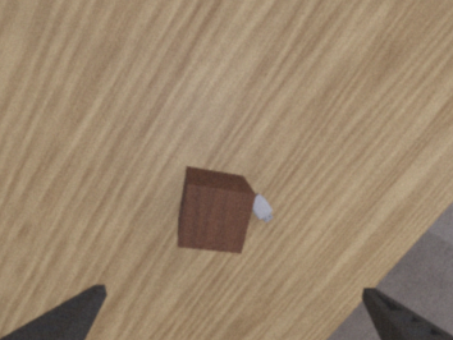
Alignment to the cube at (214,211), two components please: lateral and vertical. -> Left 14 millimeters, up 3 millimeters.
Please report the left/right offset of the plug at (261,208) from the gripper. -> Right 20 millimeters.
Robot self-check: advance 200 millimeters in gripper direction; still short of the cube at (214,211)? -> No.
